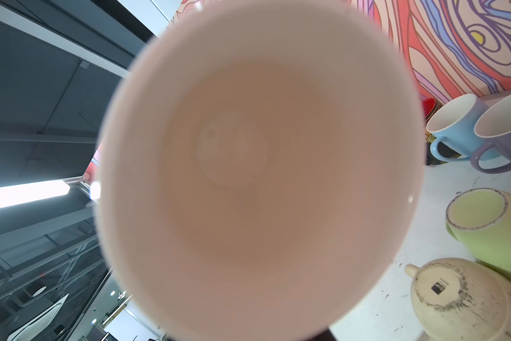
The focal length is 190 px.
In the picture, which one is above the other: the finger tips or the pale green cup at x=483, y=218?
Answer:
the pale green cup at x=483, y=218
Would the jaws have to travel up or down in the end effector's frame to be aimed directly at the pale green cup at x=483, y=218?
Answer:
down
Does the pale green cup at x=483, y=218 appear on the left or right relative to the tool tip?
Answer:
right
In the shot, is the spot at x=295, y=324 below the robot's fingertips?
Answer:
yes
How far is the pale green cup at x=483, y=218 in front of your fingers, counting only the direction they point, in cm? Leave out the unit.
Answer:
10.0
